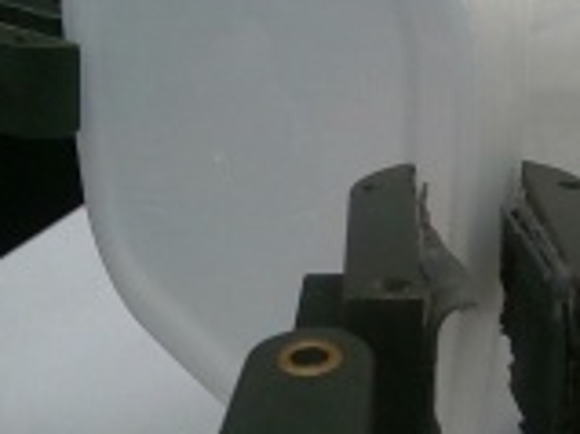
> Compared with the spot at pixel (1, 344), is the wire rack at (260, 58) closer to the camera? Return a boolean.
no wire rack in this image
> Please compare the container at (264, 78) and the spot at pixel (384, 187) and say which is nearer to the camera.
the spot at pixel (384, 187)
